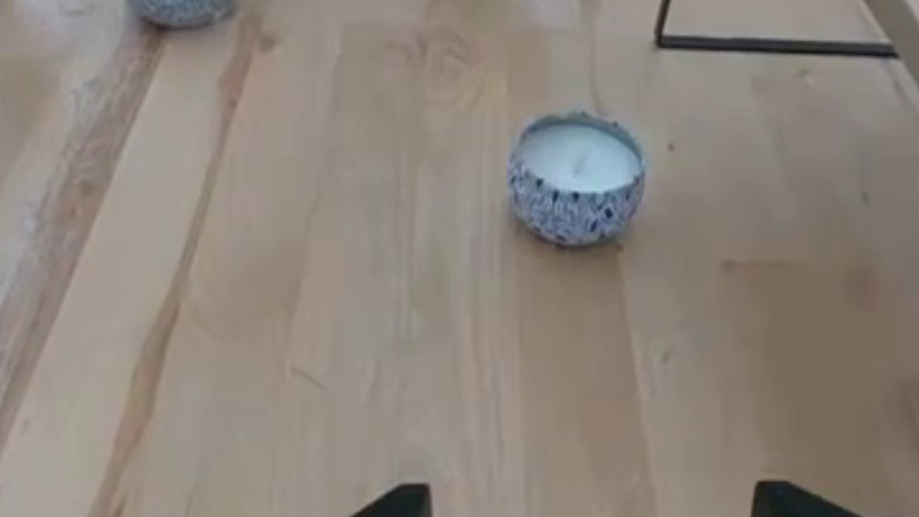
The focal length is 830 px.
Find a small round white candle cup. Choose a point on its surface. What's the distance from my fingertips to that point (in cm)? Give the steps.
Where the fingertips would meet: at (590, 514), depth ≈ 10.9 cm
Small round white candle cup: at (576, 174), depth ≈ 35.7 cm
Forward = object depth − fingertip depth = 35.7 − 10.9 = 24.8 cm
Right of the fingertips ≈ 1.8 cm
Down from the fingertips ≈ -10.5 cm
Distance = √(forward² + right² + down²) = √(24.8² + 1.8² + (-10.5)²) = 27.0 cm
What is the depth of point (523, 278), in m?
0.364
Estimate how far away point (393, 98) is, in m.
0.435
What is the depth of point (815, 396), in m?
0.339
